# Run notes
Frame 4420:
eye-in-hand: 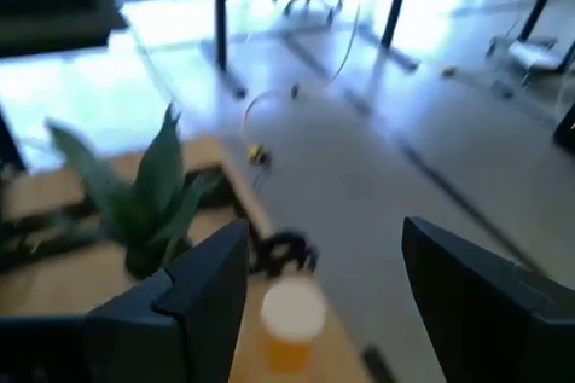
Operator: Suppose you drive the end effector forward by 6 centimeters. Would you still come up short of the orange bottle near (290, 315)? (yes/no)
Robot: yes
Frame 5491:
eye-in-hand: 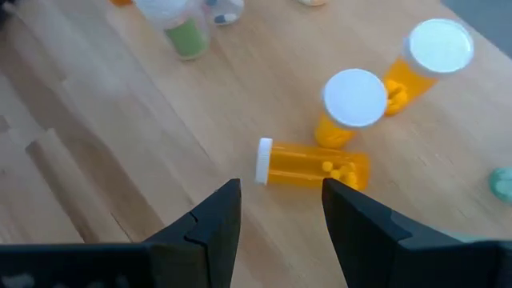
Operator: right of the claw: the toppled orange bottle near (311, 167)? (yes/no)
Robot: yes
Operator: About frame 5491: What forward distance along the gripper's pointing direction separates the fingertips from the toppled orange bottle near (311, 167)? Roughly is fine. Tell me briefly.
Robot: 4 centimeters or so.
